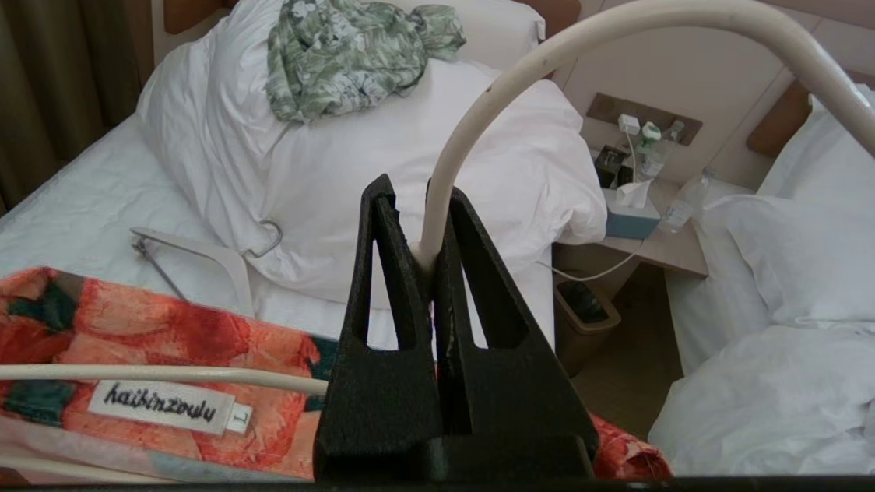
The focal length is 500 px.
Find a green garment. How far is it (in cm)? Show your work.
Position in the image: (354, 47)
Endpoints: (269, 36), (419, 78)
Size in the image = sqrt((419 - 269)^2 + (78 - 36)^2) = 156 px
Actual size ≈ 30.6 cm
Depth = focal length * actual size / size in the image = 500 * 30.6 / 156 = 98.1 cm
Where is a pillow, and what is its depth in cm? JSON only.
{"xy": [803, 241], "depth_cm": 121.1}
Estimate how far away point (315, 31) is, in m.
0.985
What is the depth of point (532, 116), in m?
1.135
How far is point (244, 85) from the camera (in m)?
0.976
